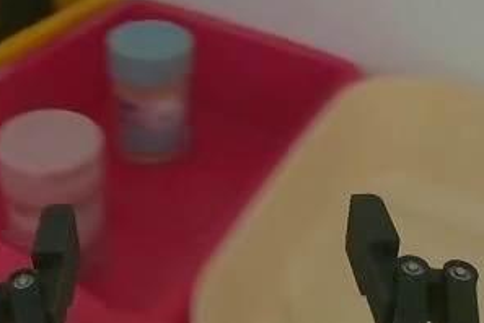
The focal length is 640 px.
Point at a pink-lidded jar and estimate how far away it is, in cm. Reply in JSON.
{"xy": [48, 152], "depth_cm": 28.6}
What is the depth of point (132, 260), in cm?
34.2
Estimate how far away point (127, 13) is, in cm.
45.2
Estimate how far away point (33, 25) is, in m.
0.463
